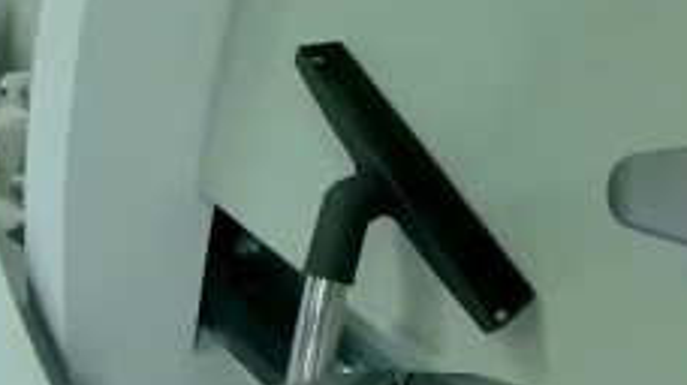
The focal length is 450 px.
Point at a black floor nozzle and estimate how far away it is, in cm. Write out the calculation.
Position in the image: (396, 181)
Opposite edges: (308, 259), (432, 163)
Apparent span = sqrt((432 - 308)**2 + (259 - 163)**2) = 157 px
Actual span ~ 11.0 cm
Distance from the camera = focal length * actual span / apparent span = 450 * 11.0 / 157 = 31.5 cm
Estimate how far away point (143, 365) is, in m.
0.56
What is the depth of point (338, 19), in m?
0.39
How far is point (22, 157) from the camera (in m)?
0.83
